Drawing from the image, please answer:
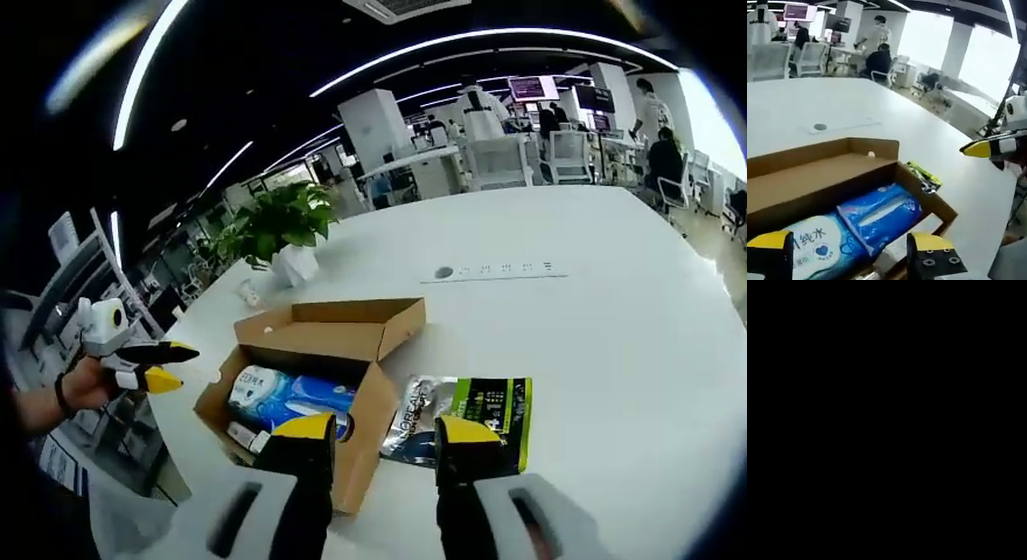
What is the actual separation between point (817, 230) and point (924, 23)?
6181 millimetres

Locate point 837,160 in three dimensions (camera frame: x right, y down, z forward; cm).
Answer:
(-10.5, 4.4, 37.1)

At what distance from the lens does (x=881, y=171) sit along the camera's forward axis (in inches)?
12.39

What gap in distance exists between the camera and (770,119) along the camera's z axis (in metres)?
0.483

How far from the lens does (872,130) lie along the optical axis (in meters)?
0.606

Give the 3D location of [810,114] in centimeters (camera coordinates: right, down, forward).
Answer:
(-25.7, -9.1, 57.9)

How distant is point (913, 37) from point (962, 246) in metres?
5.981

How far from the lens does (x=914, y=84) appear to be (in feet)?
16.593

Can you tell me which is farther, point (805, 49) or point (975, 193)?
point (805, 49)

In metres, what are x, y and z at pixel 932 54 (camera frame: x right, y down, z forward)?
(1.478, -2.553, 4.921)

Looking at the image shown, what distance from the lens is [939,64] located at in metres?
4.880

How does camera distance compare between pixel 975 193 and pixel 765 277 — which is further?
pixel 975 193

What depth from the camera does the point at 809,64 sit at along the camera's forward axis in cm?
250.2

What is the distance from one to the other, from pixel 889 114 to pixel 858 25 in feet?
21.744

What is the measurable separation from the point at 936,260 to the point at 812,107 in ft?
2.187

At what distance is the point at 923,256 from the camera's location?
79 mm

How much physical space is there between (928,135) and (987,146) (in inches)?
17.94

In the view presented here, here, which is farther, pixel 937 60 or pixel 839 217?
pixel 937 60

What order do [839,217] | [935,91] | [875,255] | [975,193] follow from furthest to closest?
[935,91]
[975,193]
[839,217]
[875,255]

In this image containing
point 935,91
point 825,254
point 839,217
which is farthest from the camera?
point 935,91

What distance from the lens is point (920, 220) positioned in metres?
0.292

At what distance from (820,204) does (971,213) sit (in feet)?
1.236

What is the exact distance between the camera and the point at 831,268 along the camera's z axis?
16.4 cm
